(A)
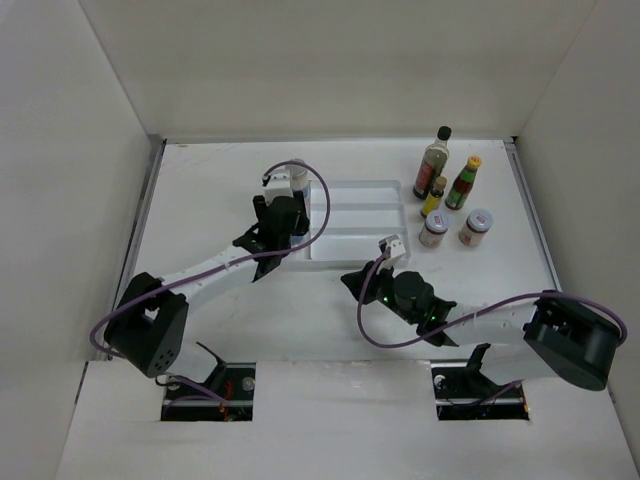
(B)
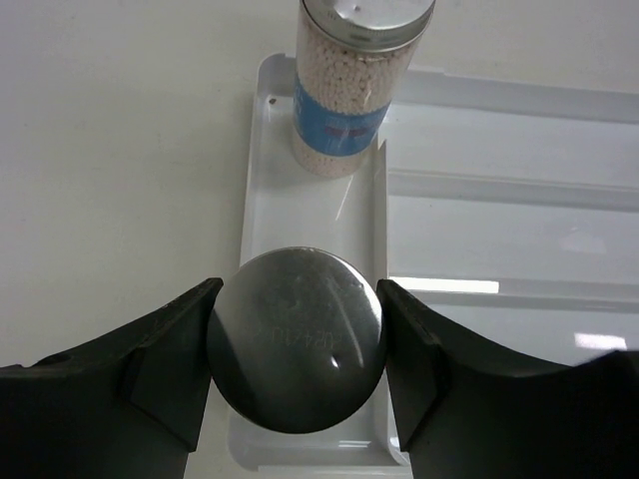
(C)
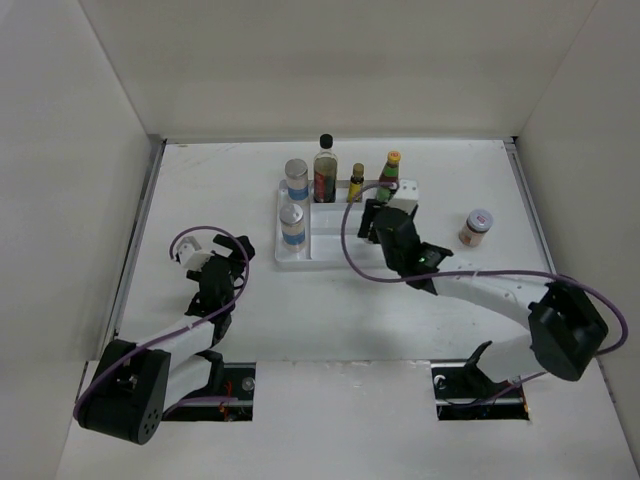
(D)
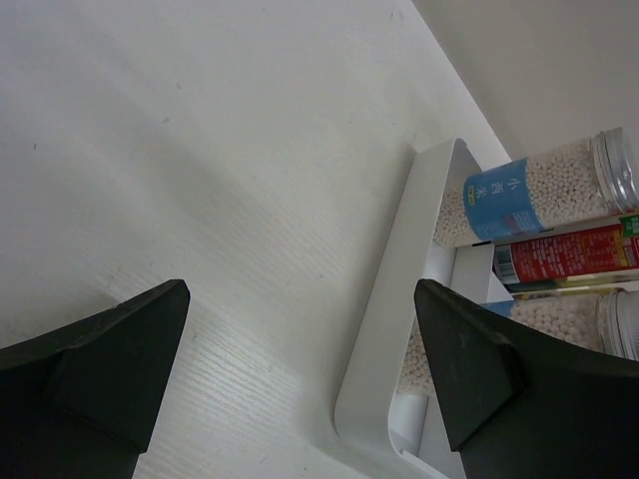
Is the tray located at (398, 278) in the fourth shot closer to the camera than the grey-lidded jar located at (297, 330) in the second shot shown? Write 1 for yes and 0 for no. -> 0
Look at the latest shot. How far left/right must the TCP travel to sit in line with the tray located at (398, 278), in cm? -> 6.5 cm to the right
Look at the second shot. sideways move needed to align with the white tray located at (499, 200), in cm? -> 15.2 cm to the right
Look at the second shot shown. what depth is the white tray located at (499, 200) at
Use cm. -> 30.5 cm
